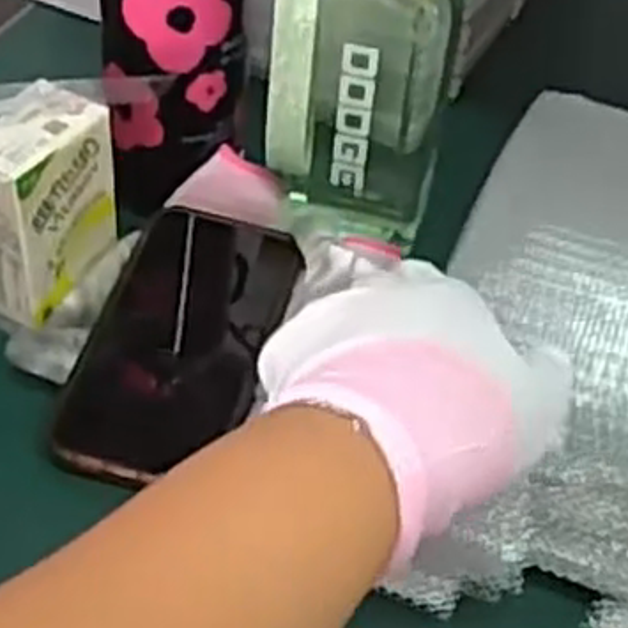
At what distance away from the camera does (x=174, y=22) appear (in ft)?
1.901

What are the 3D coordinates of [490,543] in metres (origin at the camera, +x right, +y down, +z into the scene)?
(0.070, 0.091, 0.475)

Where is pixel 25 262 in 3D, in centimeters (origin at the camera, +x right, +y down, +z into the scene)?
(-13.3, -2.4, 55.7)

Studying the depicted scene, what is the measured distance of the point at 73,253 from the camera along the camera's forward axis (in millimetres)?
585

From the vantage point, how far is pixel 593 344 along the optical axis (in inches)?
19.05

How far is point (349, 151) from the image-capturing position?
611 millimetres

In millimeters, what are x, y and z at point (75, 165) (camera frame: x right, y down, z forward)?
(-110, -68, 558)

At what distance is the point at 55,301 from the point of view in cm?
57.9

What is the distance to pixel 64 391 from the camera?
551mm

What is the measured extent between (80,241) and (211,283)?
176 millimetres

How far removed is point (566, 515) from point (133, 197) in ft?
0.963

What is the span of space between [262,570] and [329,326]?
0.113m

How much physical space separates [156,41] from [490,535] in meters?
0.283

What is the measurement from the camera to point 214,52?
23.52 inches

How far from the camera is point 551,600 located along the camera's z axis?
1.615 ft

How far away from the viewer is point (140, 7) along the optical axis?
22.67 inches
